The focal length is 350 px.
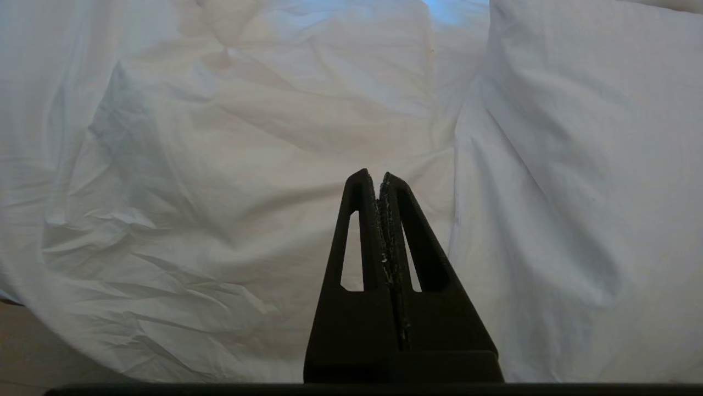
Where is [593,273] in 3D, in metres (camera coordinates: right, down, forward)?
(0.157, 0.048, 0.231)

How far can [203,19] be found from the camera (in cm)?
40.1

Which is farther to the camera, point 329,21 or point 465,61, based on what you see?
point 329,21

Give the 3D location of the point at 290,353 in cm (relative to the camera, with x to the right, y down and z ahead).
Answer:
(-5.6, 13.9, 32.0)

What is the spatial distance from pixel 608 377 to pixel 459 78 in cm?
32.5

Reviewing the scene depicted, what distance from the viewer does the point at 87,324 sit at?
366 mm

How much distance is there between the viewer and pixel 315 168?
11.83 inches

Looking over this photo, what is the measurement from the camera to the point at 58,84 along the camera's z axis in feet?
1.18

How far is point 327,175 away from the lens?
11.68 inches

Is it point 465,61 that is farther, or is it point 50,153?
point 465,61

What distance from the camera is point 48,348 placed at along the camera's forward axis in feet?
2.61

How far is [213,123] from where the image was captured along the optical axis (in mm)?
314

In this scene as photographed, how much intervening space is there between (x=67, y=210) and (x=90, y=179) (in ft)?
0.13

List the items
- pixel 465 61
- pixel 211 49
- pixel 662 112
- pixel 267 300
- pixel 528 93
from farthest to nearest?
1. pixel 465 61
2. pixel 211 49
3. pixel 267 300
4. pixel 528 93
5. pixel 662 112

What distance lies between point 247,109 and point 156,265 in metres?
0.18

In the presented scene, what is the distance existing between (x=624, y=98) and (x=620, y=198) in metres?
0.08

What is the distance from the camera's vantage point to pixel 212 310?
0.34 m

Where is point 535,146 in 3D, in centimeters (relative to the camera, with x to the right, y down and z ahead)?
(14.8, -4.3, 28.7)

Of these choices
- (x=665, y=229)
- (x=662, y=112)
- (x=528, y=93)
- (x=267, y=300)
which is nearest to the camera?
(x=665, y=229)

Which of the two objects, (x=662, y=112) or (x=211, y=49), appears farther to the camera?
(x=211, y=49)

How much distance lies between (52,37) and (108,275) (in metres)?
0.26

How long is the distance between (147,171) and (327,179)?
0.17 meters

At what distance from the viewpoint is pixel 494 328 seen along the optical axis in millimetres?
262
